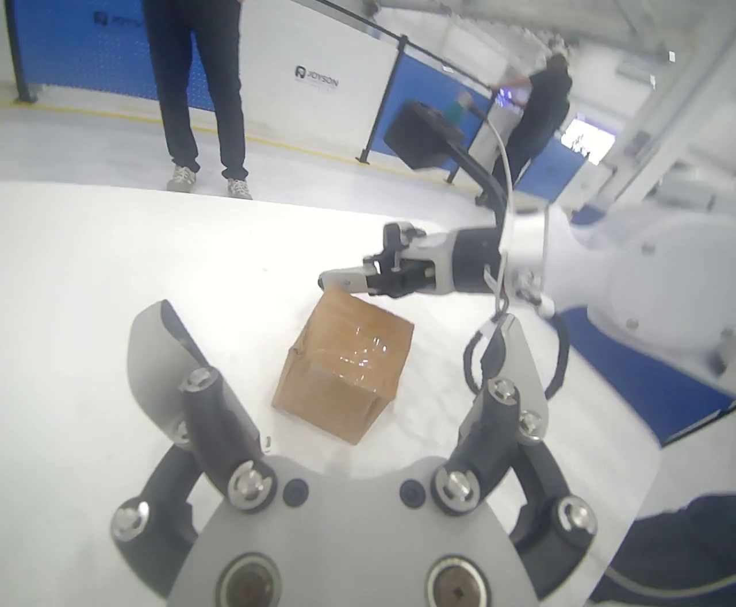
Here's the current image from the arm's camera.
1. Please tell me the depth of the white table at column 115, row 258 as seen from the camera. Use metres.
0.275 metres
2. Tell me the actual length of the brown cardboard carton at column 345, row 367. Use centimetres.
10.7 centimetres
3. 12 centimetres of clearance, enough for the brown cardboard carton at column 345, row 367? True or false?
true
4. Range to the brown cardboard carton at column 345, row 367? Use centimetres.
17.9 centimetres
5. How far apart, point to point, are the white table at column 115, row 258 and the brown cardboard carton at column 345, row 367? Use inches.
10.9 inches
